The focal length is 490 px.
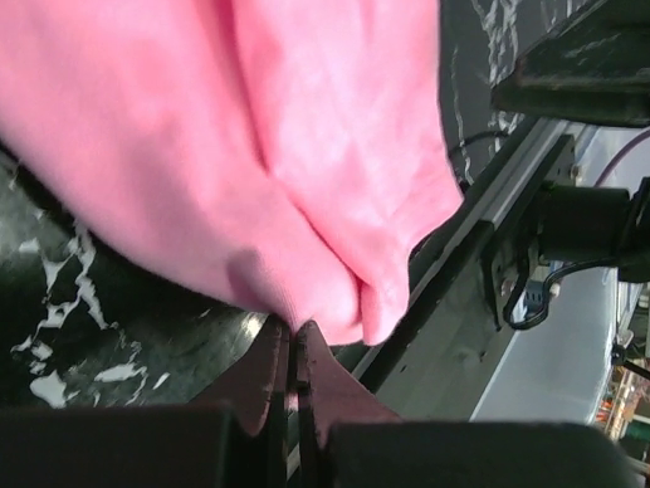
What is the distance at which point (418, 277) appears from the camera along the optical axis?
317mm

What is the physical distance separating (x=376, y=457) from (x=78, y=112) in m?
0.119

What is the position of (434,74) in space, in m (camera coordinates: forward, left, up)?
(0.250, -0.054, 0.084)

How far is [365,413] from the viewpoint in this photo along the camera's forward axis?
0.077 meters

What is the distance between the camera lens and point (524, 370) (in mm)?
472

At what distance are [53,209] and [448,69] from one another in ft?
0.762

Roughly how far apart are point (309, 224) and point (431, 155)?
0.115 meters

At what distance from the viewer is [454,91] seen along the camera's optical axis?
297 mm

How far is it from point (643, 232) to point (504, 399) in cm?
18.3

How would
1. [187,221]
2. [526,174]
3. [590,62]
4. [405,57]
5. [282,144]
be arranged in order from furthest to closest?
1. [526,174]
2. [405,57]
3. [590,62]
4. [282,144]
5. [187,221]

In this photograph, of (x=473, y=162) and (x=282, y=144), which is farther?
(x=473, y=162)

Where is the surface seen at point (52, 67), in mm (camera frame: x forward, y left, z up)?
(116, 66, 43)

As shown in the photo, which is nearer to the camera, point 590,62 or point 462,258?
point 590,62

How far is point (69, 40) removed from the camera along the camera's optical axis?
117mm

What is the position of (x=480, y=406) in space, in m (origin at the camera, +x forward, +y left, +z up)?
(0.390, -0.124, -0.130)

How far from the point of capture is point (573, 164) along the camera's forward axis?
47.8 cm

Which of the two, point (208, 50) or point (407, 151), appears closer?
point (208, 50)

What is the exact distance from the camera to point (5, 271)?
121mm

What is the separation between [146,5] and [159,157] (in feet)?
0.135

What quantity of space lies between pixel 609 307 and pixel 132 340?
2.624 feet

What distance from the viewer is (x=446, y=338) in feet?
1.072

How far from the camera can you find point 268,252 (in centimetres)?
14.5

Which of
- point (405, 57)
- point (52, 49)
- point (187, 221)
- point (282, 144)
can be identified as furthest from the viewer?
point (405, 57)
